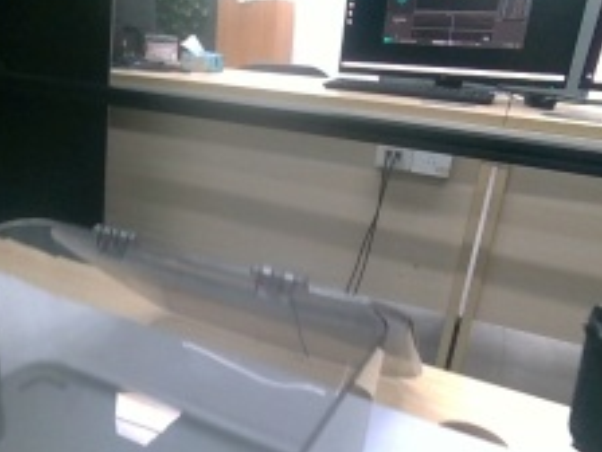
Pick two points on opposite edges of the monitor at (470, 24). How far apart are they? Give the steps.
Real size ≈ 58.6 cm
Edge pixels: (345, 24), (579, 24)
Apparent size = 579 - 345 = 234 px
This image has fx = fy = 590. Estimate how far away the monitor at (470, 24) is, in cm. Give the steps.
Distance = focal length · real size / apparent size = 590 · 58.6 / 234 = 147.8 cm
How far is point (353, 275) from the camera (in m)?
1.53
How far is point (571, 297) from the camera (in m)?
1.34
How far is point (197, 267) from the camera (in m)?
0.32
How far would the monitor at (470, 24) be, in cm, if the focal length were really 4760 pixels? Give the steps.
Distance = focal length · real size / apparent size = 4760 · 58.6 / 234 = 1192.0 cm
